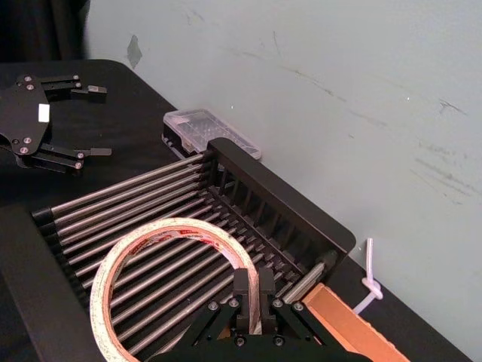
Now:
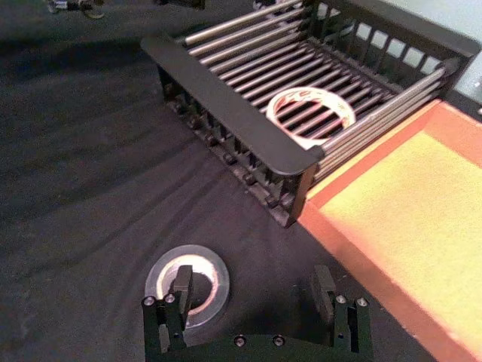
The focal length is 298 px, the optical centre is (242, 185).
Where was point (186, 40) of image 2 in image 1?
[52, 210]
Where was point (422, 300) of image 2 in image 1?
out of view
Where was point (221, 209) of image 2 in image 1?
out of view
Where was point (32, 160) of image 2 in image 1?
out of view
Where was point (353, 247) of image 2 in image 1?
out of view
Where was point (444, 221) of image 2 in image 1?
out of view
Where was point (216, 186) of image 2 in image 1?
out of view
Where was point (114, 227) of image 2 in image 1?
out of view
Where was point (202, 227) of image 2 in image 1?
out of view
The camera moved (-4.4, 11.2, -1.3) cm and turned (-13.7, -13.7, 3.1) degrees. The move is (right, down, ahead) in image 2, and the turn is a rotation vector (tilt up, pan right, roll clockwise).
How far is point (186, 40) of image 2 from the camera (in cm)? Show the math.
Same point in image 1: (52, 210)
Lens distortion: small
Corrected for the turn = (52, 210) rotated by (13.7, 13.7, -3.1) degrees = (140, 147)
Parallax in y = 147 - 40 = 107 px
Pixels from centre = 147 - 185 = -38 px
Depth = (focal length × move down - pixels from centre × move ahead) / parallax = (298 × 11.2 - (-38) × (-1.3)) / 107 = (3337.6 - 49.4) / 107 = 3288.2 / 107 = 30.7 cm
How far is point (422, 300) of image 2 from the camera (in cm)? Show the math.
Same point in image 1: out of view, so can't triangulate
Depth ≈ 22.4 cm
